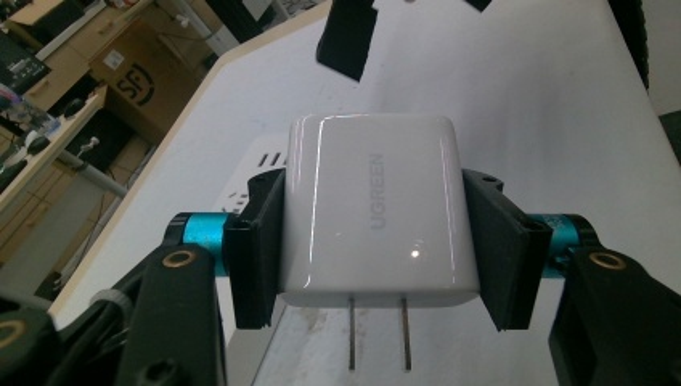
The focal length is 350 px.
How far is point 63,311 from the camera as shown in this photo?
35.9 centimetres

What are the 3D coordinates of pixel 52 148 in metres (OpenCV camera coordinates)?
(-1.087, -0.167, 1.302)

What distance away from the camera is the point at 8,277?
1.452 m

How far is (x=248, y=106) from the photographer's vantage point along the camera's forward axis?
43.3 centimetres

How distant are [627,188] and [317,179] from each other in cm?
15.4

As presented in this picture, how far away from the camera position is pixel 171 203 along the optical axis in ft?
1.256

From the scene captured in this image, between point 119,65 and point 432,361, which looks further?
point 119,65

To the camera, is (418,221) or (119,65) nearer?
(418,221)

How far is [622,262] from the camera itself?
67mm

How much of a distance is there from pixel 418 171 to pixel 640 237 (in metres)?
0.123

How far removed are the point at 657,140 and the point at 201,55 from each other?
136.09 inches

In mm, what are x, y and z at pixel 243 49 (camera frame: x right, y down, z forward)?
(-169, -250, 603)

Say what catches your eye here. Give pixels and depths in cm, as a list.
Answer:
- white charger (378, 217): 8.4 cm

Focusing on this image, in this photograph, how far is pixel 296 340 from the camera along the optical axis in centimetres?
19.8

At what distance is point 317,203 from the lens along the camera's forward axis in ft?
0.279

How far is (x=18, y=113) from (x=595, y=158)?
199.5 centimetres

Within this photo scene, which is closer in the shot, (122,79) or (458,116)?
(458,116)

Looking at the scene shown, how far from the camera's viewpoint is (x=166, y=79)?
286.3 cm
